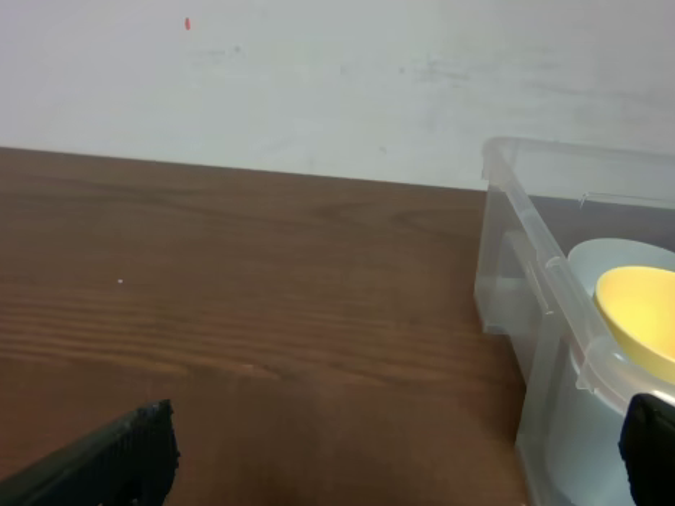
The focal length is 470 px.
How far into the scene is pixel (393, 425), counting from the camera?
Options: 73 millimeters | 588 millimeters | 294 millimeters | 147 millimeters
294 millimeters
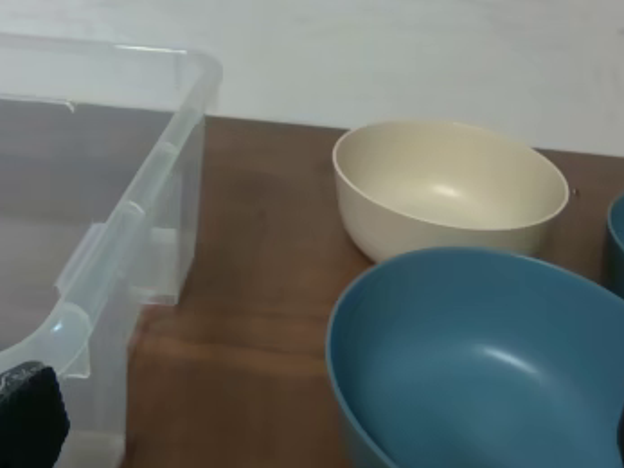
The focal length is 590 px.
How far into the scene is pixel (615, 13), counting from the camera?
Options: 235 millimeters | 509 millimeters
509 millimeters
